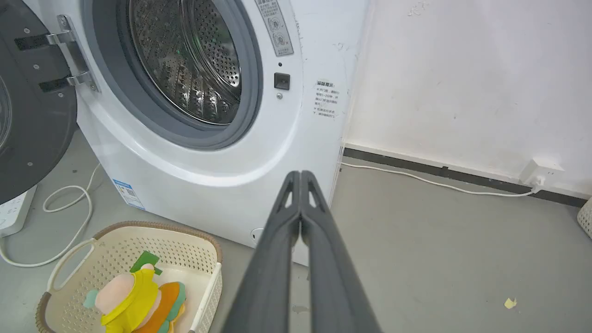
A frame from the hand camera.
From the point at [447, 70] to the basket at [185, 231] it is 85 centimetres.
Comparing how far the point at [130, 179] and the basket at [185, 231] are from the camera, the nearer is the basket at [185, 231].
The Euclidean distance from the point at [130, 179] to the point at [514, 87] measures 112 centimetres.
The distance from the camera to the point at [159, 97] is 51 centimetres.
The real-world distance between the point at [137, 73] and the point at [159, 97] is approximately 6 centimetres.
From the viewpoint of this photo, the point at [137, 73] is 48 centimetres away.
